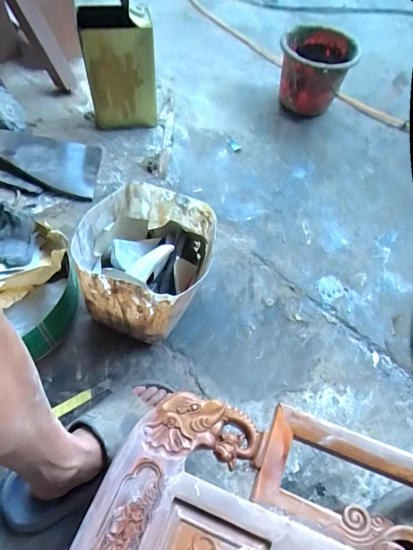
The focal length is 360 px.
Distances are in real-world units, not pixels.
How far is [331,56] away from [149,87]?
21.64 inches

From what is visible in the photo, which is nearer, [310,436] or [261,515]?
[261,515]

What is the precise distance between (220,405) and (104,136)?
80.0 centimetres

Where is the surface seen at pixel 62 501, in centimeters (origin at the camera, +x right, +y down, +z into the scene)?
(-20.5, 32.3, 51.0)

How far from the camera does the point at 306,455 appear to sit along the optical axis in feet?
1.959

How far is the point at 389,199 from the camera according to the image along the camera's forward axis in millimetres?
913

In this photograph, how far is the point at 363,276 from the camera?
2.633 ft

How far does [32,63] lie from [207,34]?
1.885 feet

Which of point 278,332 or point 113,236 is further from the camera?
point 278,332

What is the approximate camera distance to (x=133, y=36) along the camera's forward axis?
0.714m

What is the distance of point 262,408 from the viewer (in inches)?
24.76

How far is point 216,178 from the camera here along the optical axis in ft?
3.009

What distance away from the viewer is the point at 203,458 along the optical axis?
57.7cm

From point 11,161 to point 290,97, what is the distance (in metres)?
0.738

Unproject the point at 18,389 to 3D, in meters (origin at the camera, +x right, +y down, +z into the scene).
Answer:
(-0.168, 0.103, 0.321)

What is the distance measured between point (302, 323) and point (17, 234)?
0.571 m

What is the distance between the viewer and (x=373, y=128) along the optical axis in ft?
3.402

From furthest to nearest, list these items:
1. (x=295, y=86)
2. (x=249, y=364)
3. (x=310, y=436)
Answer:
(x=295, y=86)
(x=249, y=364)
(x=310, y=436)

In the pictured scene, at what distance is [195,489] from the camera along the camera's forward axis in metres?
0.418

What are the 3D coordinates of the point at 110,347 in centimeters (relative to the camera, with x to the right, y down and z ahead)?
(-17.4, 13.2, 64.8)

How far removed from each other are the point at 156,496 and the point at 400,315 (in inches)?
23.97

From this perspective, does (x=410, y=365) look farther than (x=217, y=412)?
Yes

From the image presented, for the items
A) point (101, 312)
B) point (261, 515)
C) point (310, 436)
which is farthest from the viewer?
point (101, 312)
